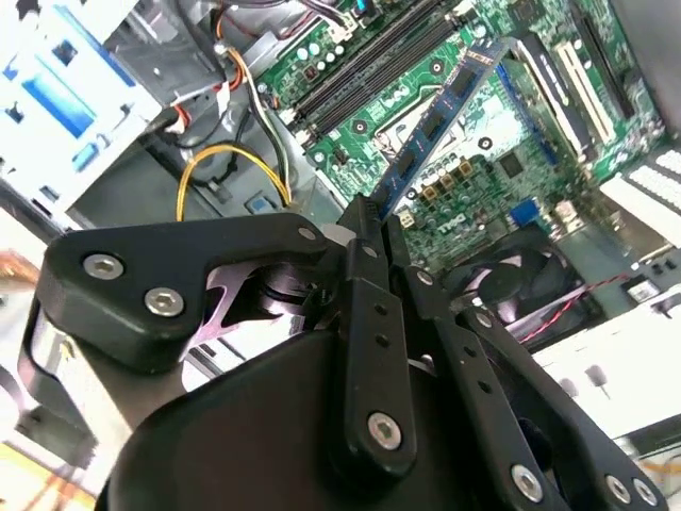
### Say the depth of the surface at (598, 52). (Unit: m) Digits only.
0.306

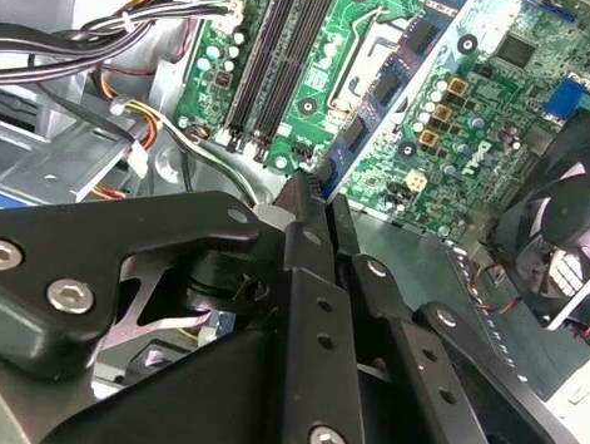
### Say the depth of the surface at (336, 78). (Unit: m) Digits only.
0.323

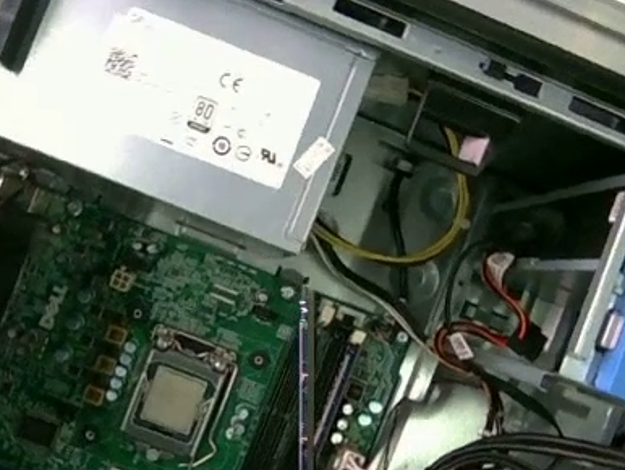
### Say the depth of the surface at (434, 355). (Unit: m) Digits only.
0.370

